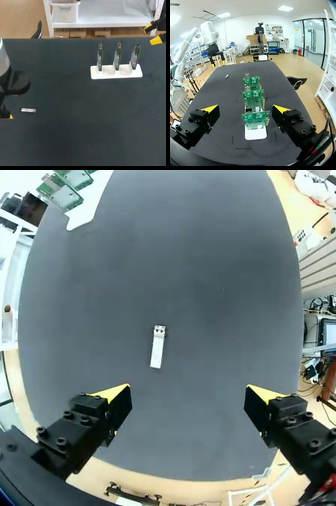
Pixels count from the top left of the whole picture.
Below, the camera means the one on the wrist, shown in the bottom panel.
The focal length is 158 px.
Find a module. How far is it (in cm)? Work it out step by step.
Pixel: (158, 346)
Opposite edges: (155, 368), (160, 325)
Size in the image = √((160 − 155)² + (368 − 325)²) = 43 px
Physical size ≈ 5.8 cm
Distance = focal length × physical size / size in the image = 158 × 5.8 / 43 = 21.3 cm
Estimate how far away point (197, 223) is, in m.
0.207
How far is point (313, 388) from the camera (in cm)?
93.5
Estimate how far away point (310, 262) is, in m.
0.446
